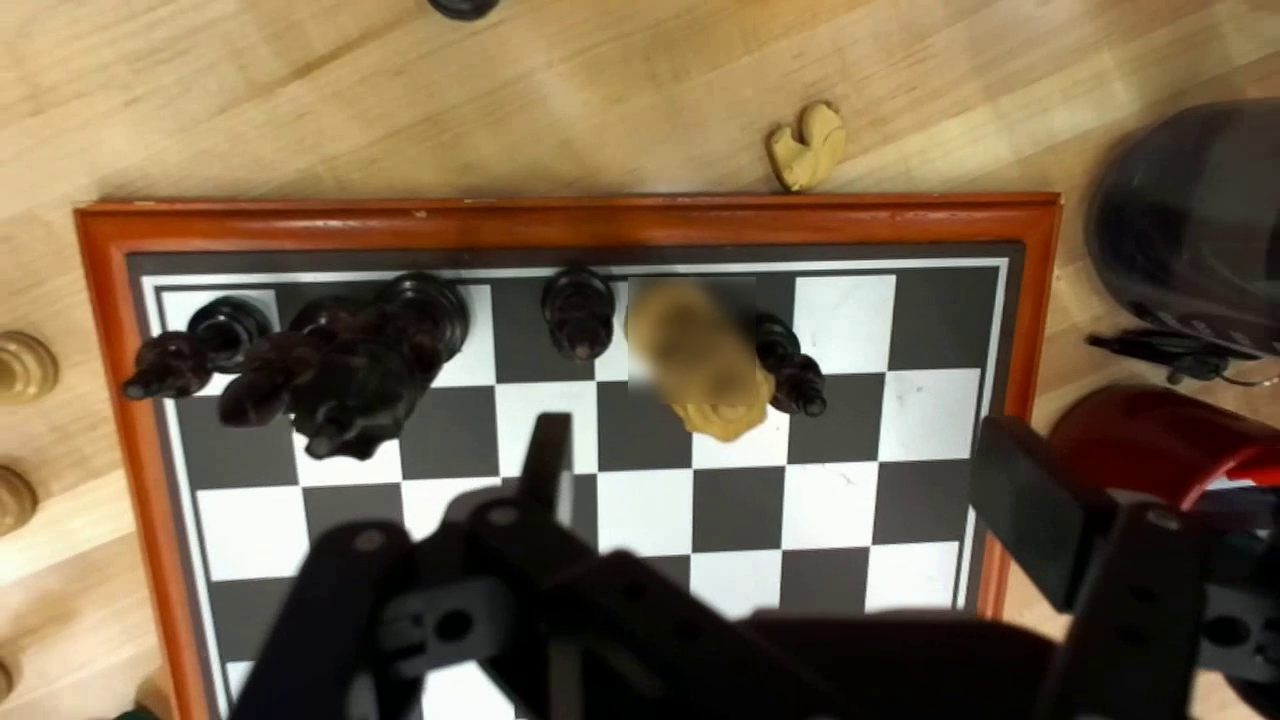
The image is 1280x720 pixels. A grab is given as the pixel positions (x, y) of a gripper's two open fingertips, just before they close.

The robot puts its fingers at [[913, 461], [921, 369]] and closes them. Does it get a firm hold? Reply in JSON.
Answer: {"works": false, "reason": "misses"}

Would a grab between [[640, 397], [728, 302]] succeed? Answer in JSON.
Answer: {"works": true}

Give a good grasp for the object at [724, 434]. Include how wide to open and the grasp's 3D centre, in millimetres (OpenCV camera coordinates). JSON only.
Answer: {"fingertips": [[670, 437], [716, 299]], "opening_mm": 56, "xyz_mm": [20, 4, 275]}

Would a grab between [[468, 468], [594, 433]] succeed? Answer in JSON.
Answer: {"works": false, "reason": "misses"}

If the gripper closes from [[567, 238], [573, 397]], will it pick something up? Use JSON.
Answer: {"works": true}

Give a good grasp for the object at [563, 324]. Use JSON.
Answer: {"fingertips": [[579, 265], [585, 372]]}

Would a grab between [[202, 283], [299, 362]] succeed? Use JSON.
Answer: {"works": false, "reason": "misses"}

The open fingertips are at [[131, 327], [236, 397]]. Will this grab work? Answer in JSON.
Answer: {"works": true}

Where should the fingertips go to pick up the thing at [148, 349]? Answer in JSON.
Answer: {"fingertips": [[140, 315], [232, 401]]}

